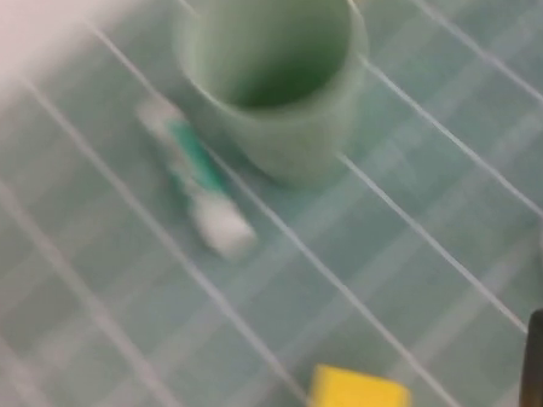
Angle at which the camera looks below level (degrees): 65
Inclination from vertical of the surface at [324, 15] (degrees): 16
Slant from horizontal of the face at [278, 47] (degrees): 82
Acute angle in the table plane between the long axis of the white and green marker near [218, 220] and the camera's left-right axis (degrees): 61
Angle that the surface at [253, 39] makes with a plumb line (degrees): 11
